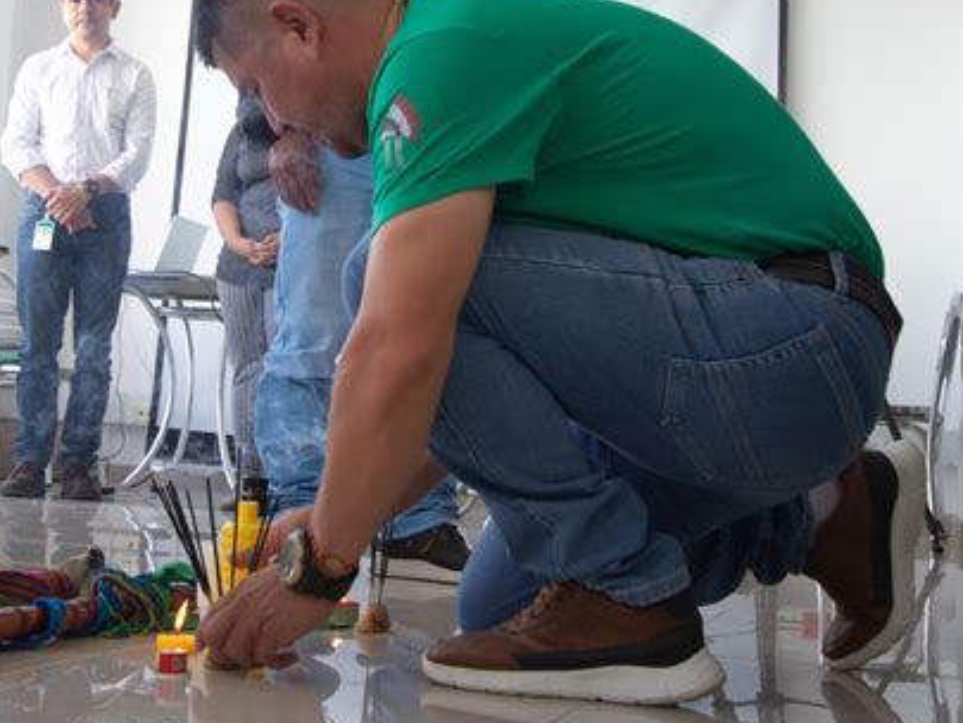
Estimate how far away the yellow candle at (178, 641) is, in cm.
144.7
